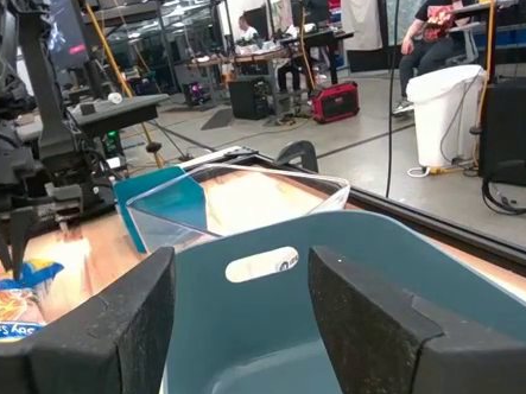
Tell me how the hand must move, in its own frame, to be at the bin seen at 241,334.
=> 0.6in right, 6.7in down and 6.5in forward.
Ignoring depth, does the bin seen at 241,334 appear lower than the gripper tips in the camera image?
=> Yes.
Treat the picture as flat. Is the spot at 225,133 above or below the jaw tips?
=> Above.
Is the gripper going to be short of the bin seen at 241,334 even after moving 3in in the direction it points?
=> Yes.
